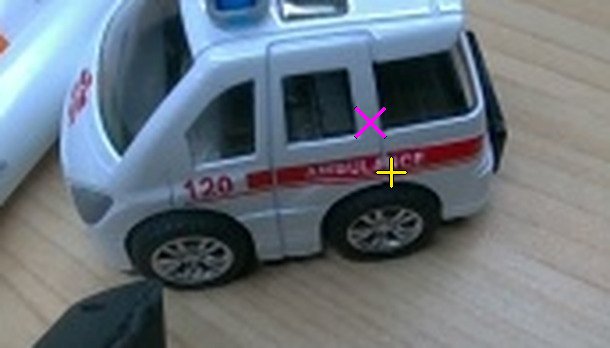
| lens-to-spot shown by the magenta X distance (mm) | 95 |
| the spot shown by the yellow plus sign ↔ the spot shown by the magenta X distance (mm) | 9 |
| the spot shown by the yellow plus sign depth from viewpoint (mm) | 101 |
